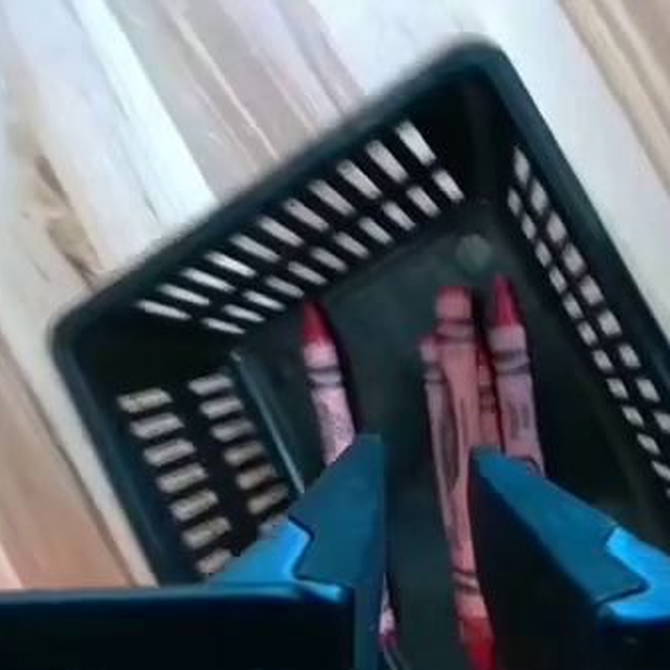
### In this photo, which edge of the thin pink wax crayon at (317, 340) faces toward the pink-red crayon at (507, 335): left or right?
right

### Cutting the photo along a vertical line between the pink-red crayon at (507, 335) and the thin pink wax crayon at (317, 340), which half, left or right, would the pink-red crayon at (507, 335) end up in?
right

